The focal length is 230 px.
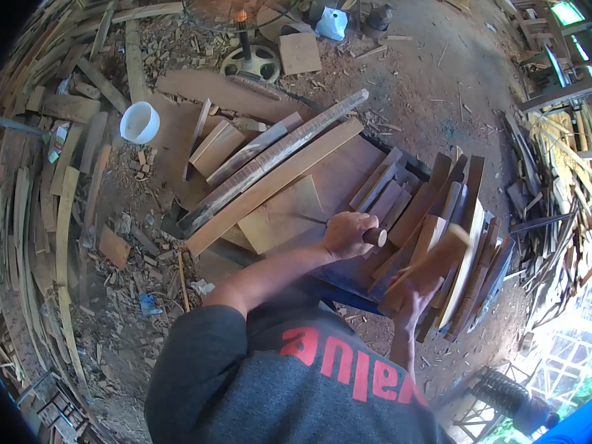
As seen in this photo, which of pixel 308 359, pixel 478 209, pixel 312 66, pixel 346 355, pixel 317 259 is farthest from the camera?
pixel 312 66

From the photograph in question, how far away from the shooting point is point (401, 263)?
58.0 cm

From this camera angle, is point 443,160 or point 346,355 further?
point 443,160

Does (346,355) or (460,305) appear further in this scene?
(460,305)

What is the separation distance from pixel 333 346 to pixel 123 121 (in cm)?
73.4

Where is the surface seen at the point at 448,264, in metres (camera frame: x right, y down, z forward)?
(0.267, 0.075, 0.332)

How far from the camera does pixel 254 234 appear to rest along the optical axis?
57.8cm

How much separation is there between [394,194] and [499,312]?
226.3 cm

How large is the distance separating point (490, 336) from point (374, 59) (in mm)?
2831

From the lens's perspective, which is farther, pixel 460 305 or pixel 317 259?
pixel 460 305

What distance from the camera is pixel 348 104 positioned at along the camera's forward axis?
0.575 meters

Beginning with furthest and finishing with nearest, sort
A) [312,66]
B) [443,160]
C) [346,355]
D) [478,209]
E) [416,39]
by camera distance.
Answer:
[416,39], [312,66], [443,160], [478,209], [346,355]

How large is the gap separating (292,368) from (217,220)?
18.21 inches

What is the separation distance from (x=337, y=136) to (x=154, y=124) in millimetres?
514

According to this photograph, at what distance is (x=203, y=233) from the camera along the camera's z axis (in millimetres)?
577

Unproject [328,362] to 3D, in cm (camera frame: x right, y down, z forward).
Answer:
(3.2, 15.1, 20.9)

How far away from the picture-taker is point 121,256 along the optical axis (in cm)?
116.6

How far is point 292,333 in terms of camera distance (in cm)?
23.4

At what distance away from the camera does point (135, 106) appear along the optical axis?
474 millimetres

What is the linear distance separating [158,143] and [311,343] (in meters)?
0.674

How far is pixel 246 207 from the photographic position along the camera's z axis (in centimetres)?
56.9

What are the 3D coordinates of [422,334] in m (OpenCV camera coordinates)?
(0.398, 0.364, 0.585)

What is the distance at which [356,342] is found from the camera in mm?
260
